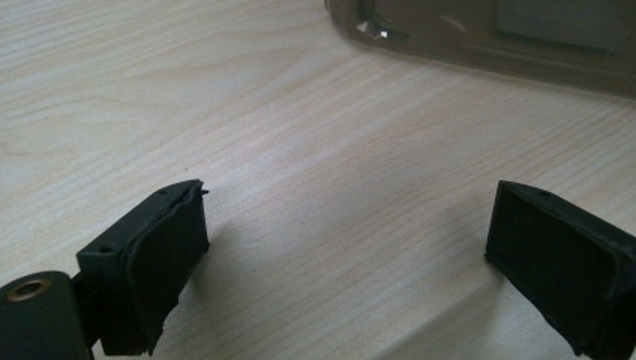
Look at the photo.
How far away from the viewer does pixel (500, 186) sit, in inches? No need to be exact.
3 inches
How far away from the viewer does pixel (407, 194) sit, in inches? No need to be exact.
4 inches
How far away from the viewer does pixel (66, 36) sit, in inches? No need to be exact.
6 inches
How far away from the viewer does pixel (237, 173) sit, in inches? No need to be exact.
4 inches
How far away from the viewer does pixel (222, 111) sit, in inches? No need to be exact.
5 inches
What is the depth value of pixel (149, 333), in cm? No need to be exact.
6 centimeters
